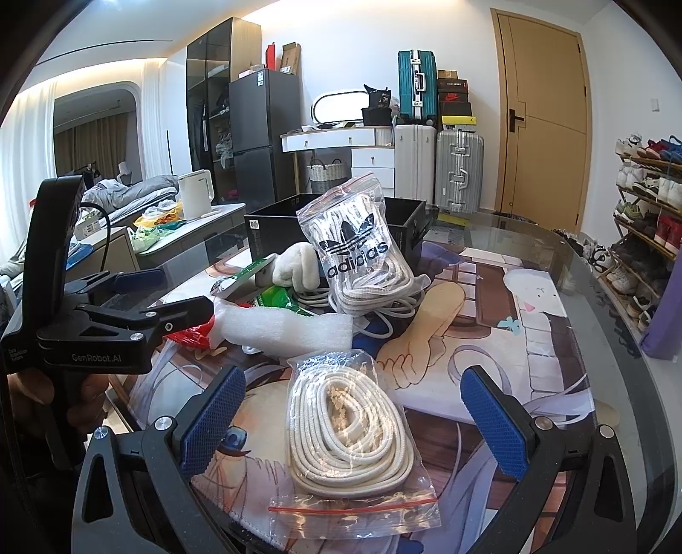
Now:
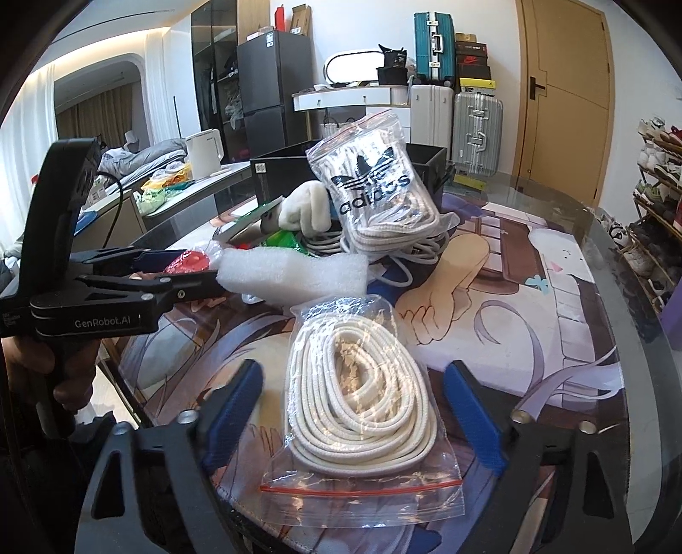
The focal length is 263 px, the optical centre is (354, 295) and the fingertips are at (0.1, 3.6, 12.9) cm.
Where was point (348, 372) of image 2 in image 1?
[338, 414]
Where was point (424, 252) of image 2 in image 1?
[403, 305]
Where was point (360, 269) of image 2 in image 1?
[346, 327]
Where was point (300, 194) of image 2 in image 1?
[292, 255]
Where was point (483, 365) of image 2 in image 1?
[455, 403]
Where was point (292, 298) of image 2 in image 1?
[288, 352]
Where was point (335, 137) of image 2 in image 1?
[323, 200]
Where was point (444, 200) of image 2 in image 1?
[424, 249]
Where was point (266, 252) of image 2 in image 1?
[264, 311]
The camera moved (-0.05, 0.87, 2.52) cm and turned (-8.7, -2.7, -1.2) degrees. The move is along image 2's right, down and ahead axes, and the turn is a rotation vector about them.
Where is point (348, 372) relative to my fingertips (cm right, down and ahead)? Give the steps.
Same point in image 1: (338, 414)
Lens distortion: small
With the camera's turn undone = (338, 414) rotated by (8.7, 2.7, 1.2) degrees = (349, 368)
Shift in y = 368 - 372 = -4 px, too small to triangulate
Estimated depth: about 10.8 cm
Right of the camera = (x - centre x) * depth / focal length = (348 - 354) * 10.8 / 263 = -0.2 cm
Down from the camera = (y - centre y) * depth / focal length = (372 - 295) * 10.8 / 263 = 3.2 cm
Offset = (right, down, depth) - fingertips = (-0.2, 3.2, 10.8) - (0.1, 3.6, 12.9) = (-0.3, -0.4, -2.1) cm
Between the fingers? yes
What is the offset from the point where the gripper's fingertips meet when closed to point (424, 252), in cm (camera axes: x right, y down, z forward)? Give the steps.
Same point in image 1: (403, 305)
Lens distortion: too large to triangulate
Estimated depth: about 17.5 cm
Right of the camera: about 4.9 cm
Down from the camera: about -3.0 cm
Offset = (right, down, depth) - fingertips = (4.9, -3.0, 17.5) - (0.1, 3.6, 12.9) = (4.8, -6.6, 4.6) cm
Between the fingers? no
